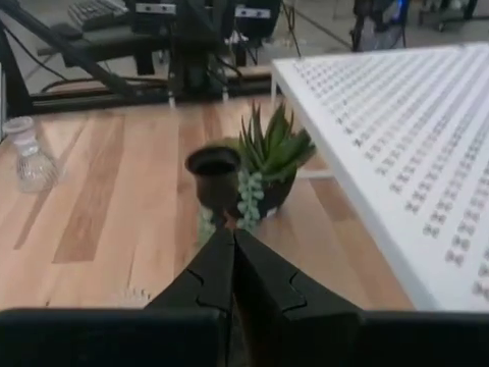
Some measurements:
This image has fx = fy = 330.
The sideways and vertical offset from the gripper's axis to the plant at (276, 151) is 6.1 centimetres right and 2.5 centimetres down.
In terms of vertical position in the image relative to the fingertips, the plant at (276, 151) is further up.
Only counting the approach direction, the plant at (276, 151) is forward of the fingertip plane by 21.5 centimetres.
